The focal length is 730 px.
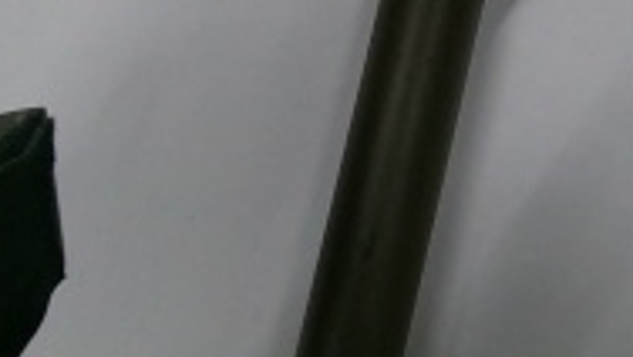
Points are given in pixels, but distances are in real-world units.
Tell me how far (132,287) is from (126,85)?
0.140 feet

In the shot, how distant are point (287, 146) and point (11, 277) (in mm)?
70

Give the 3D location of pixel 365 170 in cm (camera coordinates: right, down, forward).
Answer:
(0.9, -0.2, 12.9)

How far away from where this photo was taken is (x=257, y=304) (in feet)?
0.486

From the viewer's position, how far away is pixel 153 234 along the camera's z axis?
0.506 ft

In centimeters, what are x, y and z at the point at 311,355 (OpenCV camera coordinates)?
(-0.1, 3.1, 13.0)

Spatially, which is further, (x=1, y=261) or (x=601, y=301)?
(x=601, y=301)

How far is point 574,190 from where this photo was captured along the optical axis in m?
0.133

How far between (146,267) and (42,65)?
0.051 meters

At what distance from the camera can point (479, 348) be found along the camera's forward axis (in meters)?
0.137

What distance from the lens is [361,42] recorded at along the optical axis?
144 millimetres

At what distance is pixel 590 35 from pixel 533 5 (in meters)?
0.012

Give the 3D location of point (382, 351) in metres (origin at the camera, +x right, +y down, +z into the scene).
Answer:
(0.011, 0.030, 0.128)

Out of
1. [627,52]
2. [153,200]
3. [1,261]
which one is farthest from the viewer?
[153,200]

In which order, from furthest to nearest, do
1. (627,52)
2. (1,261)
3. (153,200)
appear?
(153,200) > (627,52) > (1,261)

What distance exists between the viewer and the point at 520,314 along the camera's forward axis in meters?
0.135

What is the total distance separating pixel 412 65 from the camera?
12.8cm

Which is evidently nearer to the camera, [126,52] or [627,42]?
[627,42]

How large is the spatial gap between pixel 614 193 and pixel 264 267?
0.224ft

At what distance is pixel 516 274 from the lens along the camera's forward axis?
13.6cm

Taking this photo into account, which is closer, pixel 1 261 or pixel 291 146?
pixel 1 261

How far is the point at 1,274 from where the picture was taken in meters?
0.083
